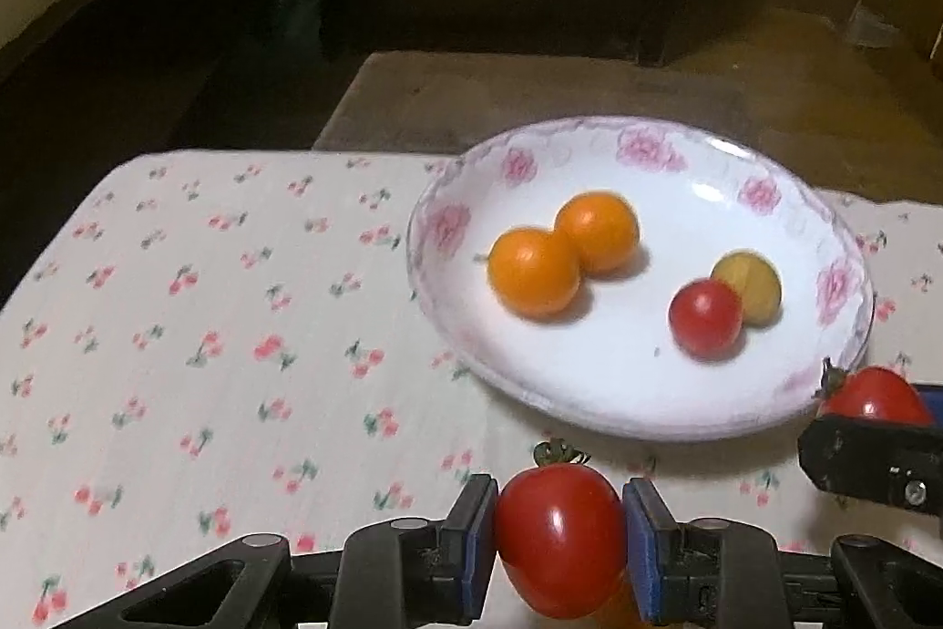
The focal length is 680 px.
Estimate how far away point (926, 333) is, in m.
0.29
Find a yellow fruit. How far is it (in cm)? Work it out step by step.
Pixel: (752, 282)
Opposite edges: (731, 253), (776, 320)
Size in pixels = sqrt((776 - 731)^2 + (320 - 253)^2) = 81 px
Actual size ≈ 3.3 cm
Depth = focal length * actual size / size in pixels = 680 * 3.3 / 81 = 27.7 cm
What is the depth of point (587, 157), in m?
0.32
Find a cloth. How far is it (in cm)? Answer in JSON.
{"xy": [158, 316], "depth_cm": 25.4}
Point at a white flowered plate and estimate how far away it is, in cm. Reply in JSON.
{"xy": [750, 180], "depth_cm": 31.2}
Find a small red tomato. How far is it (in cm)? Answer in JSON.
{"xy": [706, 318], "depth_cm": 24.7}
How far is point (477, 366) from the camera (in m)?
0.21
